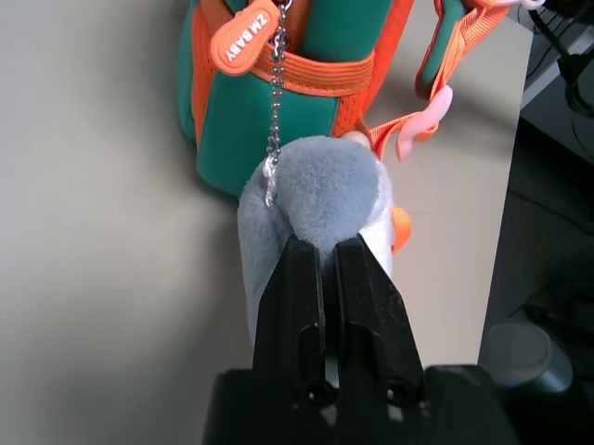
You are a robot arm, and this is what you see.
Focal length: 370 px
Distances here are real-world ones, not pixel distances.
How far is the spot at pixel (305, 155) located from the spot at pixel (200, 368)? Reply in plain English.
The distance is about 0.105 metres.
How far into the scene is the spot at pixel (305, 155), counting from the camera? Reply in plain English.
It's about 0.133 metres away.
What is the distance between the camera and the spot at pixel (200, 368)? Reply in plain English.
Its depth is about 0.163 metres.
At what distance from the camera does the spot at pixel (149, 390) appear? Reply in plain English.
It's 0.152 metres away.
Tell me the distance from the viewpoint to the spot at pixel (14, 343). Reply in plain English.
The camera is 0.142 metres from the spot at pixel (14, 343).
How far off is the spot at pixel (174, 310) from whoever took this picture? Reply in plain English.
0.172 metres.
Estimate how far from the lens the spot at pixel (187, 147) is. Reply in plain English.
Depth: 0.224 metres.
